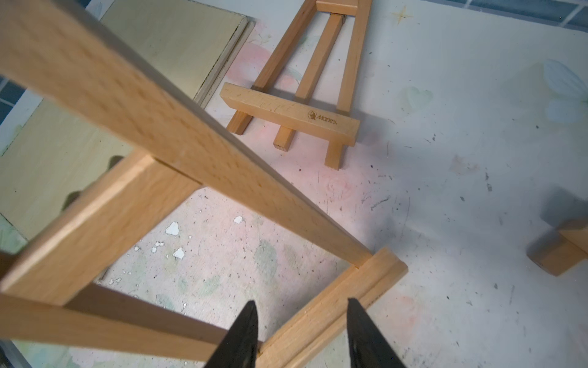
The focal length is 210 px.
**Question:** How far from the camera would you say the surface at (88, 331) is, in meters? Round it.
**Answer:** Somewhere near 0.09 m.

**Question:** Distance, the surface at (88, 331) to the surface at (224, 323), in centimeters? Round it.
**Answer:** About 20 cm apart.

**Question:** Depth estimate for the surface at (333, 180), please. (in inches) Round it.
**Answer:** Its depth is about 11 in.

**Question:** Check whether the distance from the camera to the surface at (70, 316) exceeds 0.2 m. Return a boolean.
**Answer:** false

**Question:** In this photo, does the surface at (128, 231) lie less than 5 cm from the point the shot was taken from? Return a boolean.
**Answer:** false

